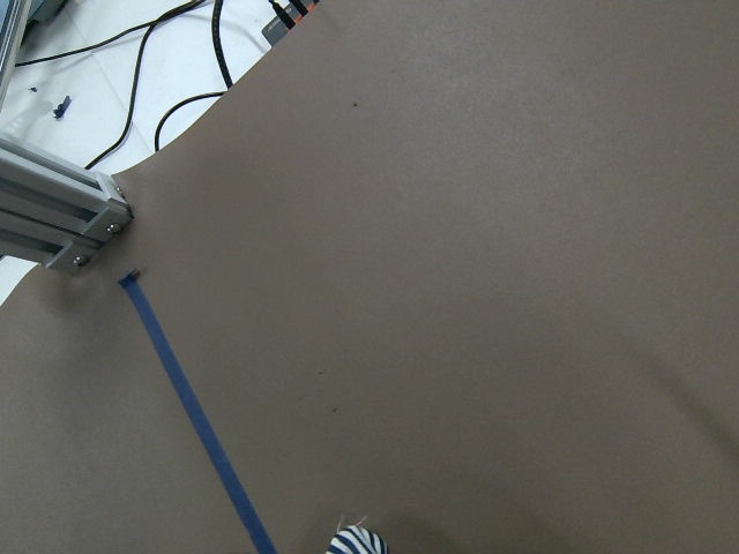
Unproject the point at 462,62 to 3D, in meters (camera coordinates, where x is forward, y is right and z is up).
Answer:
(0.303, 0.052, 0.121)

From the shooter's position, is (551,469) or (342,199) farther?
(342,199)

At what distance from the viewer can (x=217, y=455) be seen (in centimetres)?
30.5

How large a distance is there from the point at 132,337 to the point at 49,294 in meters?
0.084

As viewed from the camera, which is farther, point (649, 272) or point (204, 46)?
point (204, 46)

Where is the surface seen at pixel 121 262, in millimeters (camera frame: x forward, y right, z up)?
(358, -167, 9)

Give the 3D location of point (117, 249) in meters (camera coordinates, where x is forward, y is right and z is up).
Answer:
(0.361, -0.171, 0.017)

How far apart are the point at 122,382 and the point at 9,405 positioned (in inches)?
3.98

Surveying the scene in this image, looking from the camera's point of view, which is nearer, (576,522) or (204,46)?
(576,522)

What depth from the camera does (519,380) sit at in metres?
0.256

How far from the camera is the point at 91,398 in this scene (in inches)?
13.60

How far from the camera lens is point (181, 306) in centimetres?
33.5

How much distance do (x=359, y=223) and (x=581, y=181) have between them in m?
0.119

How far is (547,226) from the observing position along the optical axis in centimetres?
26.6

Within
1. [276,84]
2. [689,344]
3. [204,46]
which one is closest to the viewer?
[689,344]

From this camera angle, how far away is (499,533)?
24.5 cm

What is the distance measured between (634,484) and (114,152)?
52.5 cm

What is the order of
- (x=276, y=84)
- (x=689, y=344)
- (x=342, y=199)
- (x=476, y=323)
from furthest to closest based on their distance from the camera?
1. (x=276, y=84)
2. (x=342, y=199)
3. (x=476, y=323)
4. (x=689, y=344)

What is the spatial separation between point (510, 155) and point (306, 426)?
0.181 m

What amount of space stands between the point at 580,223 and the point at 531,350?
6.7cm

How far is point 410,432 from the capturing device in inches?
10.58

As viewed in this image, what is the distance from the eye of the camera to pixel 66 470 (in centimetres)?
34.1

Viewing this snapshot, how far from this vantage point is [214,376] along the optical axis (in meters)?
0.316
